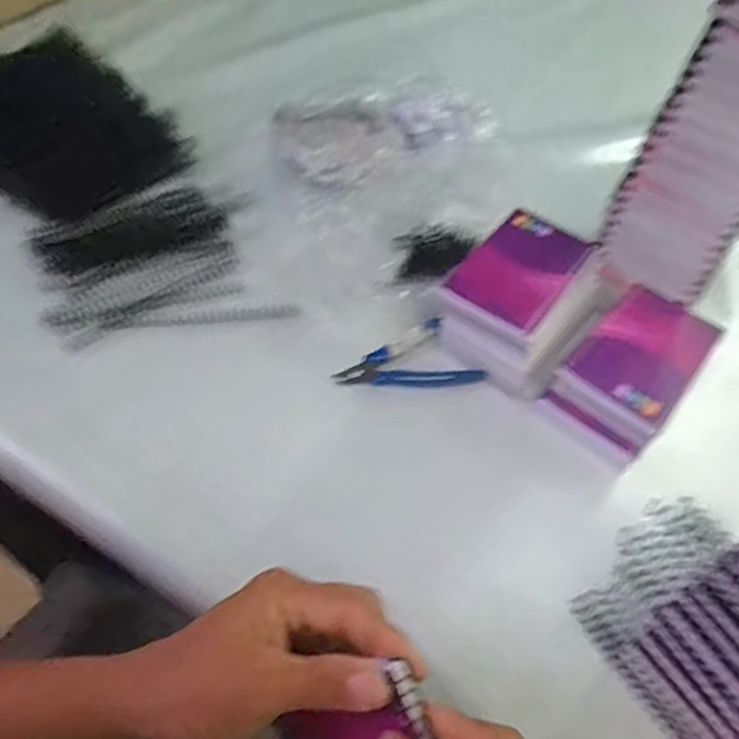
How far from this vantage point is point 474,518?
43.2 cm

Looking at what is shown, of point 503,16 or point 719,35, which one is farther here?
point 503,16

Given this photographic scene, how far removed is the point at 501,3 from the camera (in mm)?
1007

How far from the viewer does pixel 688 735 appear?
0.320 m

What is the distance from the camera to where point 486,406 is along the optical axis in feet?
1.540

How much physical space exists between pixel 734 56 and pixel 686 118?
0.147 feet

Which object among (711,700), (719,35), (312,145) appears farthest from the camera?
(312,145)

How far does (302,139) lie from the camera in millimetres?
570

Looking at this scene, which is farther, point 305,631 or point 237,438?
point 237,438

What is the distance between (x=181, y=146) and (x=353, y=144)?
0.597ft

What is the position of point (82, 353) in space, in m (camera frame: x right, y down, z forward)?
(-0.231, -0.013, 0.498)

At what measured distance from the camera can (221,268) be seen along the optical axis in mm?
542

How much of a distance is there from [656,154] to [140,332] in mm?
424

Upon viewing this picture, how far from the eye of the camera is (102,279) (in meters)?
0.520

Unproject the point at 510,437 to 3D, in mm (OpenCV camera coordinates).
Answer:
(108, 52, 454)

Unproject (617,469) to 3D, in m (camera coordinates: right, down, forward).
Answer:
(0.178, 0.072, 0.421)

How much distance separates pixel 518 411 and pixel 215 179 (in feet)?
1.295

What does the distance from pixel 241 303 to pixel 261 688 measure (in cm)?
33.5

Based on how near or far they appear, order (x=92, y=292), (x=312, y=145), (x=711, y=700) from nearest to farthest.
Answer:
1. (x=711, y=700)
2. (x=92, y=292)
3. (x=312, y=145)

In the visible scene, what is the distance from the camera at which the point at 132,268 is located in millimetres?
548

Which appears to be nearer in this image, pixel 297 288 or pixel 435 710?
pixel 435 710

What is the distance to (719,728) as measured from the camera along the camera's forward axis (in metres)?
0.297

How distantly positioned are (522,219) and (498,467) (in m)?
0.210
